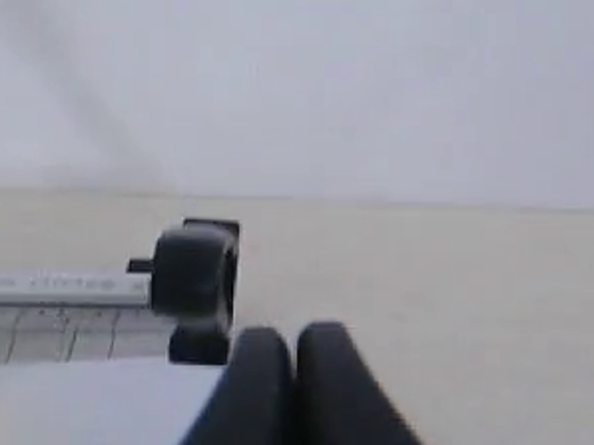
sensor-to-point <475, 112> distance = 64 cm.
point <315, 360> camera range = 11 cm.
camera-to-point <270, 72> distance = 63 cm.
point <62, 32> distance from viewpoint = 61 cm.
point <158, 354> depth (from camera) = 51 cm.
